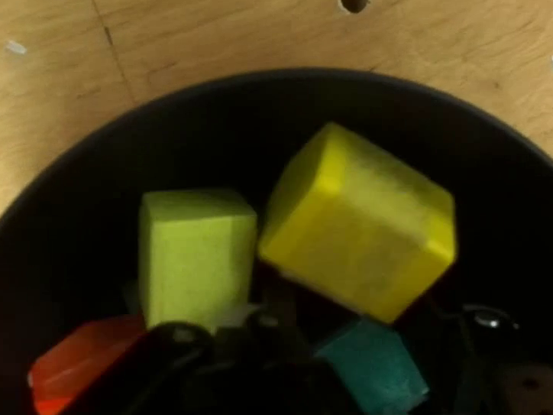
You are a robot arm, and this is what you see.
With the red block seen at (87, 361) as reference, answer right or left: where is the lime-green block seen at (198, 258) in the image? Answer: right
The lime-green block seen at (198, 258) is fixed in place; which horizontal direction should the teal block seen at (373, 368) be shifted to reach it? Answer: left
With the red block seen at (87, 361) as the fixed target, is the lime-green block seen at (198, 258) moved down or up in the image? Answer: down
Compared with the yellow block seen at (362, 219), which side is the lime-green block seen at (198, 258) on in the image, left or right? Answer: left
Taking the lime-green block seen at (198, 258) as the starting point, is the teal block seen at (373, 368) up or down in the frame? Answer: down
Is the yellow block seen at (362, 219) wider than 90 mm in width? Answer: No
